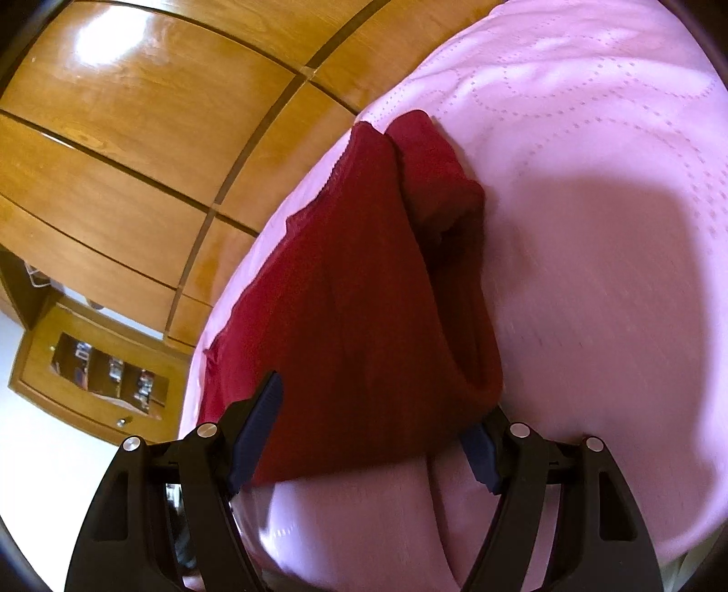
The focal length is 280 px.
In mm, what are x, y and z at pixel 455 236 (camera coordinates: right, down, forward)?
(47, -34, 130)

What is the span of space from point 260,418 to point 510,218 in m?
0.14

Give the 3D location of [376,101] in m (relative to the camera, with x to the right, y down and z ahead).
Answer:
(0.021, -0.286, 0.318)

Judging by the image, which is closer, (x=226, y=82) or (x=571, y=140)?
(x=571, y=140)

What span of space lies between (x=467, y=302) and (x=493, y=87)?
178 millimetres

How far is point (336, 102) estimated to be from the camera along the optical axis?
0.39 meters

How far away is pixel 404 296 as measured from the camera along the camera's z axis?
110 mm

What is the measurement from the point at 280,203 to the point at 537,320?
0.57m

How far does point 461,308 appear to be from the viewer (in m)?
0.11

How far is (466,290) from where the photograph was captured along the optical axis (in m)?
0.12

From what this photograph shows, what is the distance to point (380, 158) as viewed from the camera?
15.2 centimetres

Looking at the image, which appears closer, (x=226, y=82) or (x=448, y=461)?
(x=448, y=461)

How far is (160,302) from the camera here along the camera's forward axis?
75.2cm

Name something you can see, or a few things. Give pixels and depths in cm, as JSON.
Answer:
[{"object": "pink bedspread", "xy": [591, 227], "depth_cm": 8.1}]

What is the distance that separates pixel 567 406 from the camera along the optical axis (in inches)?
2.92

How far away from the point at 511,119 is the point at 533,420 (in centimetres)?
16.9

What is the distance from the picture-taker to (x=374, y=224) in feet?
0.42

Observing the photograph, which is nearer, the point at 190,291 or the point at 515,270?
the point at 515,270
